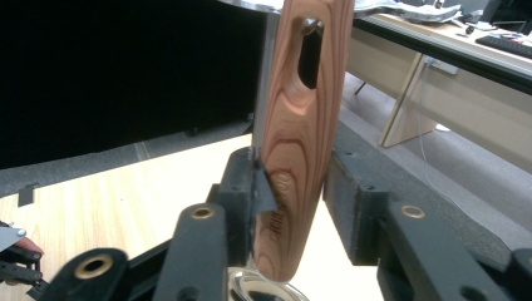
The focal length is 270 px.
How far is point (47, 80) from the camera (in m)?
0.999
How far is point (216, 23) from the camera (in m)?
1.093
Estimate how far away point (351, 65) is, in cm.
140.4
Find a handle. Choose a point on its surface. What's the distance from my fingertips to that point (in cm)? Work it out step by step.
Where the fingertips would meet: pixel (286, 171), depth ~ 11.2 cm
Handle: pixel (301, 126), depth ~ 8.7 cm
Forward = object depth - fingertip depth = 8.7 - 11.2 = -2.5 cm
Right of the fingertips ~ 0.3 cm
Down from the fingertips ~ -1.6 cm
Straight-line distance = sqrt(forward**2 + right**2 + down**2) = sqrt((-2.5)**2 + 0.3**2 + (-1.6)**2) = 3.0 cm
